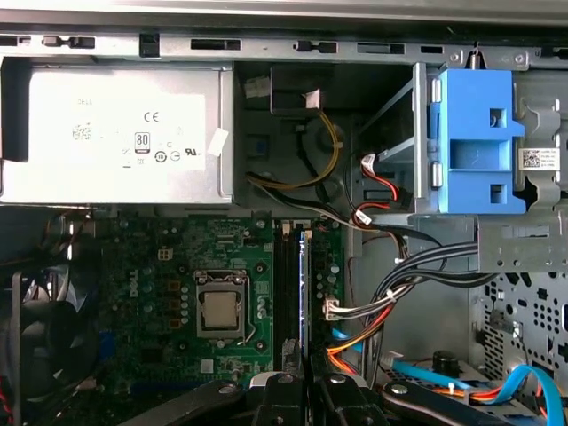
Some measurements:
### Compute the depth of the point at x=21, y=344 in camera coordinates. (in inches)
7.7 inches

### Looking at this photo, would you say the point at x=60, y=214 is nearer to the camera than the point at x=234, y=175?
no

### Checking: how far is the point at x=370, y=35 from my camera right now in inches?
7.6 inches

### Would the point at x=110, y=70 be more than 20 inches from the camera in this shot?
no

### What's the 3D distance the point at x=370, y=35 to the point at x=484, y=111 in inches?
3.0 inches

